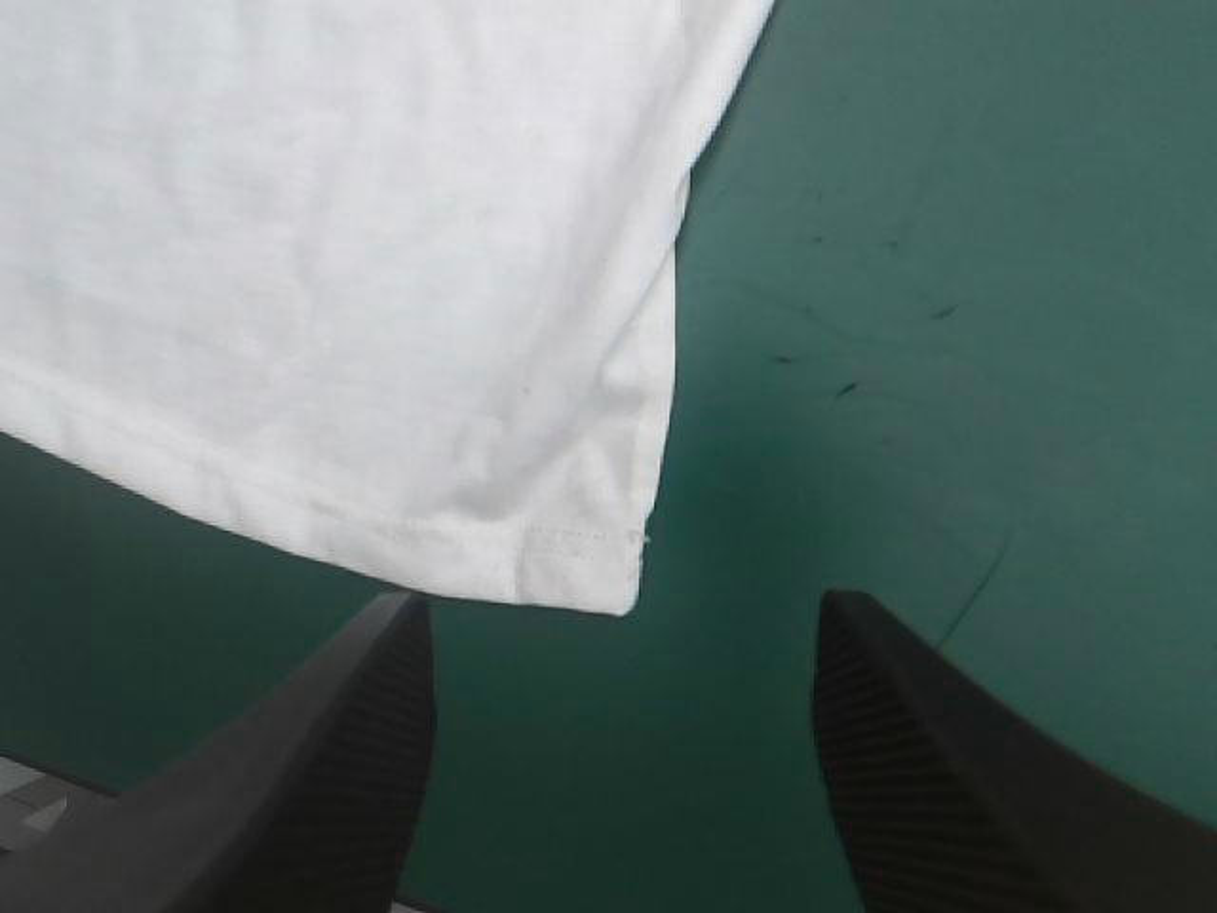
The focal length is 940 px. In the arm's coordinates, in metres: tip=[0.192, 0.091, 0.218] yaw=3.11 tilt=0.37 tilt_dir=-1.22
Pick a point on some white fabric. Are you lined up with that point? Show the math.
White fabric: at (335, 252)
Going straight down, the gripper lands at: (679, 519)
Offset right in the image ≈ -0.099 m
Offset up in the image ≈ 0.073 m
Image right, in the arm's axes = (cos(yaw), sin(yaw)) = (cos(3.11), sin(3.11)) = (-1.000, 0.032)
Image up, in the arm's axes = (-sin(yaw), cos(yaw)) = (-0.032, -1.000)
Move = offset right * image right + offset up * image up = -0.099 * (-1.000, 0.032) + 0.073 * (-0.032, -1.000) = (0.097, -0.076) m
New position = tip + move = (0.192, 0.091) + (0.097, -0.076) = (0.289, 0.015) m
Length of the move = sqrt(0.097^2 + (-0.076)^2) = 0.123 m
Lined up (within 0.02 m)? 0.123 >= 0.02, so no
